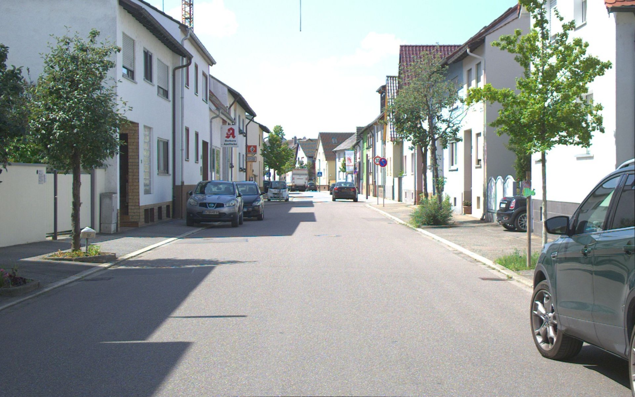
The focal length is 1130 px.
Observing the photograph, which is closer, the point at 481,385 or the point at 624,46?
the point at 481,385

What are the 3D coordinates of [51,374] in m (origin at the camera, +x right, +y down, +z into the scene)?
(-2.11, 1.43, 9.07)

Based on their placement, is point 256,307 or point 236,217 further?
point 236,217

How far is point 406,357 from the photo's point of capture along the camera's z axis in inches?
394

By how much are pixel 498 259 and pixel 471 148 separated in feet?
85.5

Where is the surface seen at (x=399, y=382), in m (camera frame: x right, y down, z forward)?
(0.65, 1.45, 8.77)

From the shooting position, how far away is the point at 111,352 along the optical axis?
10243mm

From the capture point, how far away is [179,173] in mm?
42997

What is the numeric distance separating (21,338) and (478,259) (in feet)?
44.3

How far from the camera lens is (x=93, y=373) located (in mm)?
9094

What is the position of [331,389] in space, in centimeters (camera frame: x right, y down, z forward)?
(12, 141, 824)

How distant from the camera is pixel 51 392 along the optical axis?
8363mm

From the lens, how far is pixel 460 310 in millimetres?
13754

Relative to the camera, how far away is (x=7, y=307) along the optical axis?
1391cm

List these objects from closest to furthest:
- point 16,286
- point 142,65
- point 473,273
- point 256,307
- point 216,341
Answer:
point 216,341
point 256,307
point 16,286
point 473,273
point 142,65

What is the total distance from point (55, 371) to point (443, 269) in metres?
12.0

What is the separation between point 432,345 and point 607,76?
10.5 m

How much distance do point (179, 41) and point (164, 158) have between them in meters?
4.05

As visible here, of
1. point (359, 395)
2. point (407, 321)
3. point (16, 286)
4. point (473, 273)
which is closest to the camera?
point (359, 395)

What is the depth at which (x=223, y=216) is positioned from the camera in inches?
1514

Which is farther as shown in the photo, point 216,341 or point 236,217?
point 236,217

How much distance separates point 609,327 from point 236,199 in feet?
101

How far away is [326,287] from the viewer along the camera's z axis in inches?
644
